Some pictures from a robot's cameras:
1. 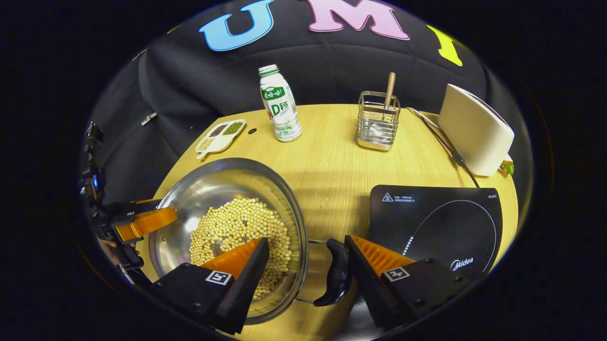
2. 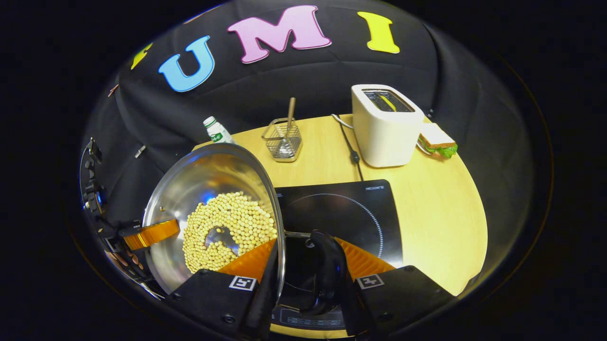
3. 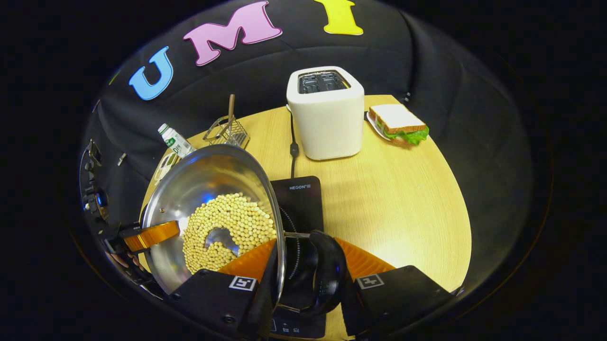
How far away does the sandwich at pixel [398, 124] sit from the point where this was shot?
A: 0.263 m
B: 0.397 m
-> A: 0.263 m
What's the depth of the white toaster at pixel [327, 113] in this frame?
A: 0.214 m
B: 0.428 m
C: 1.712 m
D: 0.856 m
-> A: 0.214 m
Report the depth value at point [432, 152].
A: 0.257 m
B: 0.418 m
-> A: 0.257 m
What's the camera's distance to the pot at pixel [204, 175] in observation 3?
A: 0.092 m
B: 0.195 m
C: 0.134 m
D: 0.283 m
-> B: 0.195 m
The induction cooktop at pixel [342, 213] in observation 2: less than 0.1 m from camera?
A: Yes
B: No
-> B: No
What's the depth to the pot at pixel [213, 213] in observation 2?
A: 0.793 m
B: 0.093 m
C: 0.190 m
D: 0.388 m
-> C: 0.190 m
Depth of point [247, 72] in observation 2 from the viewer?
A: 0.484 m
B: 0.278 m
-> A: 0.484 m
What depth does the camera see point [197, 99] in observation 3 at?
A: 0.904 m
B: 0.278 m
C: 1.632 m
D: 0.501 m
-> D: 0.501 m
